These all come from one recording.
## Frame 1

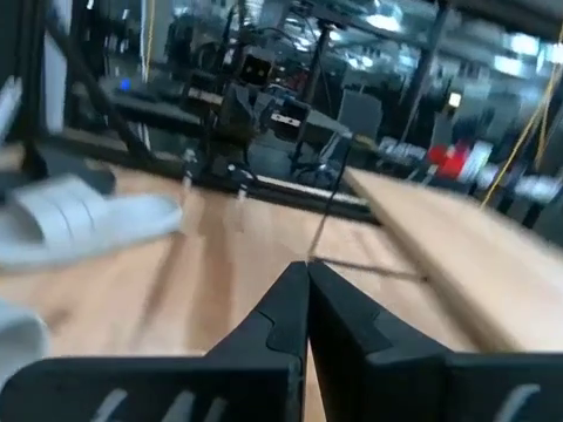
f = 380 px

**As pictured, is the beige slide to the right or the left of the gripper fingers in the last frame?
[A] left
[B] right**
[A] left

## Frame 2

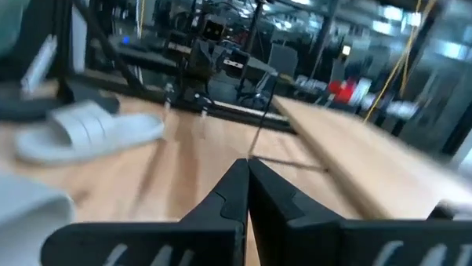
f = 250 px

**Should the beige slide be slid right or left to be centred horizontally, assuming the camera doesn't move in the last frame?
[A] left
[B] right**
[B] right

